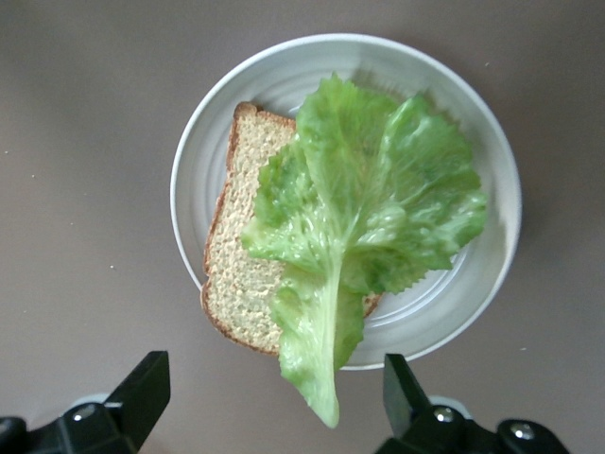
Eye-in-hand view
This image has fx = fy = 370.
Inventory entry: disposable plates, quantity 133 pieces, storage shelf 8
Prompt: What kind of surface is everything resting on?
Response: A plain grayish-brown surface

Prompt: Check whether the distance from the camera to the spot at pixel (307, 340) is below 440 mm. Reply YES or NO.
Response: YES.

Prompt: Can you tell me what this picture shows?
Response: A view from above of a green leaf lying over a slice of bread on a round white plate, with two black gripper fingers at the bottom edge.

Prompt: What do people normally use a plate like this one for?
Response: Holding or serving food

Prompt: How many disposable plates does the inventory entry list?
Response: 133 pieces

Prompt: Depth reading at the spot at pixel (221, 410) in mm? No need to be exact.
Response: ~318 mm.

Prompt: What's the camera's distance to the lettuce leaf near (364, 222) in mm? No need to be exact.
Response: ~185 mm.

